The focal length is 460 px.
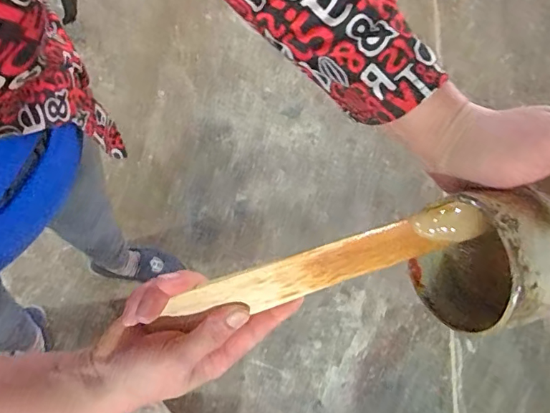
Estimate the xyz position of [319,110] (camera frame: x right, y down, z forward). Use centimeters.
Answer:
(14.4, -30.8, 148.7)

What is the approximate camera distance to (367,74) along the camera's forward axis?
27.0 cm

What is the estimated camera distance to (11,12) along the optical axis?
20.1 cm

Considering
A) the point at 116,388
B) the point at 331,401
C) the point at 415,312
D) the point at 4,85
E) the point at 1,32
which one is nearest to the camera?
the point at 1,32

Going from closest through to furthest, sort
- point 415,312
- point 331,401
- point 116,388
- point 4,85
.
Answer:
1. point 4,85
2. point 116,388
3. point 331,401
4. point 415,312

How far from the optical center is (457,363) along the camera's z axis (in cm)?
126.8

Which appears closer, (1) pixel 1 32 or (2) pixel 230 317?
(1) pixel 1 32

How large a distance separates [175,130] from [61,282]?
521mm

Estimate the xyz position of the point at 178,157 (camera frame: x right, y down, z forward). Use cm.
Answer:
(-28.0, -14.3, 134.2)

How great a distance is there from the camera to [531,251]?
230mm

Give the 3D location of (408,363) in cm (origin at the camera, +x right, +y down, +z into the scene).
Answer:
(35.8, 42.1, 123.7)

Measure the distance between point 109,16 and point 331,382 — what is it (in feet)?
4.086

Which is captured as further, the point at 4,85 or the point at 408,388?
the point at 408,388

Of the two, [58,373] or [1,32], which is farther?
[58,373]

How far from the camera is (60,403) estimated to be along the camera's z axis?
30.4 centimetres

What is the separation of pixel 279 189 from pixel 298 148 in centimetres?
15.4

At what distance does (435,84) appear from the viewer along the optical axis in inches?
10.38

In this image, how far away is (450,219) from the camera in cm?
27.6

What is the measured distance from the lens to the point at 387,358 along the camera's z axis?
48.45 inches

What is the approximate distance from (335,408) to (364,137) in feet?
2.628

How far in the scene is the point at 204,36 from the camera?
1.492 meters

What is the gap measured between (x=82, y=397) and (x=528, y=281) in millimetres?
279

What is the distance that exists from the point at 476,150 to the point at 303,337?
104.3 centimetres
